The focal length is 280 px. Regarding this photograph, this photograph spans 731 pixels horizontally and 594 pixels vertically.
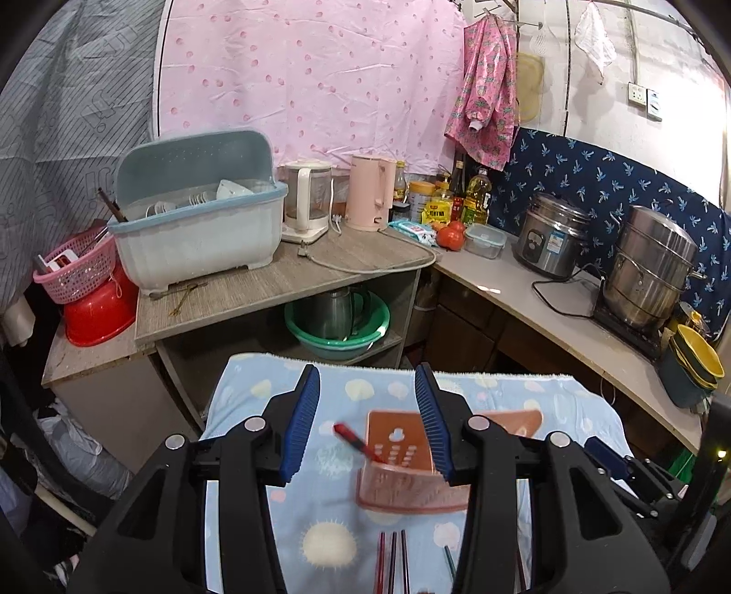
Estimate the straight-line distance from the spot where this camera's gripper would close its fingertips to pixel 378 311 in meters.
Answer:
0.827

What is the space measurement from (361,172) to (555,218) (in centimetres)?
64.8

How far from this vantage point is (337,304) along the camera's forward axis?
2.738 ft

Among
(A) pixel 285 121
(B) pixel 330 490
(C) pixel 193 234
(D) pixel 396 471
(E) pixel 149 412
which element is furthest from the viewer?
(A) pixel 285 121

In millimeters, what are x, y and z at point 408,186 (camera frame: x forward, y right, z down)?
(1055, 169, -439)

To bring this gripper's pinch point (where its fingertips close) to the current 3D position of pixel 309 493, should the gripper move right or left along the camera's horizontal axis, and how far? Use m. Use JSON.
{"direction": "left", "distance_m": 0.069}

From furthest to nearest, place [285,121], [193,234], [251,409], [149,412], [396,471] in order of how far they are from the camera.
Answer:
[285,121] → [149,412] → [193,234] → [251,409] → [396,471]

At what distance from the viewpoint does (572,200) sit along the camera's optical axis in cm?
87.1

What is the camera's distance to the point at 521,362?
2.421 feet

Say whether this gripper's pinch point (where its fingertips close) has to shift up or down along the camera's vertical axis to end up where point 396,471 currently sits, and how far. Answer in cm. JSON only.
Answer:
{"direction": "down", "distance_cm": 10.9}

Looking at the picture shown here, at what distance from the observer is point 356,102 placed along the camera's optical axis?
0.783 meters

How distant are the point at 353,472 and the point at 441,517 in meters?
0.130

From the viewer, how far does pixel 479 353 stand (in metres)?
0.913

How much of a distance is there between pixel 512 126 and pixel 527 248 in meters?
0.573

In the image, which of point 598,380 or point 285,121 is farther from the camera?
point 285,121

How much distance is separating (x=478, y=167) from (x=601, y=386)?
3.207 ft

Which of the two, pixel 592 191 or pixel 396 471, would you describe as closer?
pixel 396 471

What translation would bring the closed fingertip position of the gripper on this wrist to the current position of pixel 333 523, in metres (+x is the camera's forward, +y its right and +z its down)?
(0.120, -0.038, 0.232)

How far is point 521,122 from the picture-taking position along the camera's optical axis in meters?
0.980

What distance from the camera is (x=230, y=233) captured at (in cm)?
52.0

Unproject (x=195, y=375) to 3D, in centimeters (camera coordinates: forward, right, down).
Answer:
(72.0, -52.0, 24.1)

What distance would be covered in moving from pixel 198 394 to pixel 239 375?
40.8cm

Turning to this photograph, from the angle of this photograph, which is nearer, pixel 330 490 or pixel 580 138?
pixel 330 490

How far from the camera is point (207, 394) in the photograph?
68.8cm

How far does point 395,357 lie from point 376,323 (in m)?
0.210

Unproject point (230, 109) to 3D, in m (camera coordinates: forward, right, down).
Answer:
(0.572, -0.367, -0.505)

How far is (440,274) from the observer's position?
3.185ft
